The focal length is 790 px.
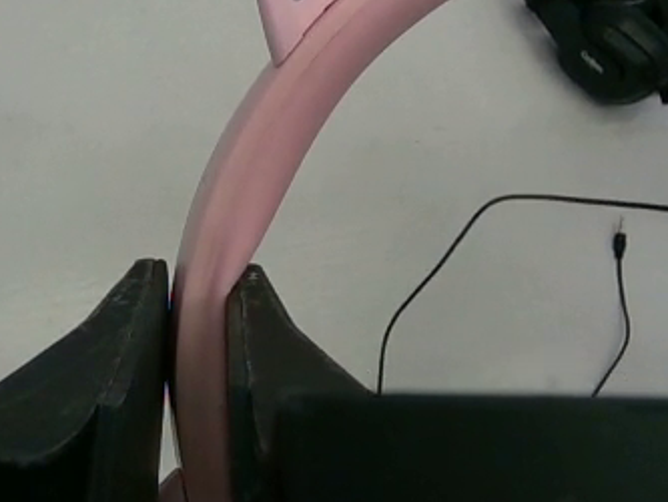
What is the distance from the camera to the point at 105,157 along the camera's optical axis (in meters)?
0.49

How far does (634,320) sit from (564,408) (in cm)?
64.4

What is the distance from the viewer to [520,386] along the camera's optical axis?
58.0 cm

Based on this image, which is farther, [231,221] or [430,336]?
[430,336]

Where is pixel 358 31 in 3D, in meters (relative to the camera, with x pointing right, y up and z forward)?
(0.004, 0.036, 0.127)

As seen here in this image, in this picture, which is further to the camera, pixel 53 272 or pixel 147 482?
pixel 53 272

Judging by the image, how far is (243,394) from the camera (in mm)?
85

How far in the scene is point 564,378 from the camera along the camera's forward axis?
59.7 cm

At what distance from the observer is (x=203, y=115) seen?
530 mm

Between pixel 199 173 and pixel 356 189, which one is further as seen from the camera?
pixel 356 189

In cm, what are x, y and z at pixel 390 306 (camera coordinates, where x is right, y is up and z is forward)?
(3.7, -3.7, 55.2)

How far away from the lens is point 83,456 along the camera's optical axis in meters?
0.06

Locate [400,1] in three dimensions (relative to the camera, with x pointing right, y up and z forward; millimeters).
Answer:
(11, 41, 128)

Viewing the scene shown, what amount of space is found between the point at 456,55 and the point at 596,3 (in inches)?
4.78

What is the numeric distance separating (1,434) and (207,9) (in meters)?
0.53

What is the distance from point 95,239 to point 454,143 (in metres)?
0.29

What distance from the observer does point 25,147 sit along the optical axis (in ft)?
1.54

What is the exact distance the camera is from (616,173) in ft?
2.22

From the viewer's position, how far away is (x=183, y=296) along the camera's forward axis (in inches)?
4.95

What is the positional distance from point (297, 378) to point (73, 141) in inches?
17.19

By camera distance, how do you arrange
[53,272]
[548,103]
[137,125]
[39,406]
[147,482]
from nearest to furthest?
[39,406]
[147,482]
[53,272]
[137,125]
[548,103]

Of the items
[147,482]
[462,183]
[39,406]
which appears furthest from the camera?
[462,183]

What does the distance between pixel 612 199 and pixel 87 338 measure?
0.62 meters
